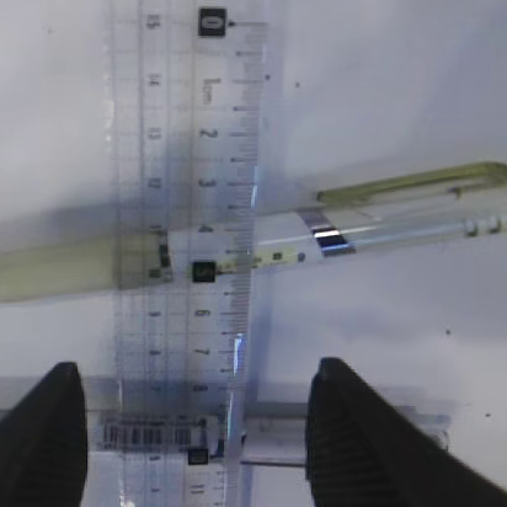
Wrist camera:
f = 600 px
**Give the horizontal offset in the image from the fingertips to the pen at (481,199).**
6.3 centimeters to the right

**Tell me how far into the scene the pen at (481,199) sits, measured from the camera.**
13.2 centimeters

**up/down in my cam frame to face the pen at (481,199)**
up

